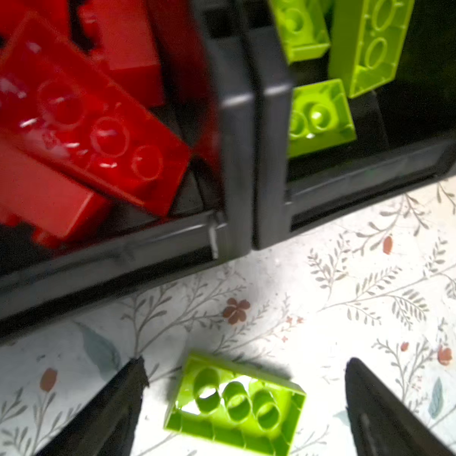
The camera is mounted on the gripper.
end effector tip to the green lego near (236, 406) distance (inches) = 1.8
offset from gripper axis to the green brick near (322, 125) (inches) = right 1.7, then up 2.8
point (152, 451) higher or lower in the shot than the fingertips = lower
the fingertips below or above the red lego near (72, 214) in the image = below
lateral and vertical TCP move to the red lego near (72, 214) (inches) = left 2.4, then up 2.0
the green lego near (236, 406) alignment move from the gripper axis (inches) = left 0.1, then down 1.7
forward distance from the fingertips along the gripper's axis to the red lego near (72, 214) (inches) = 0.8
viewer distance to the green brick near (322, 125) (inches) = 5.5
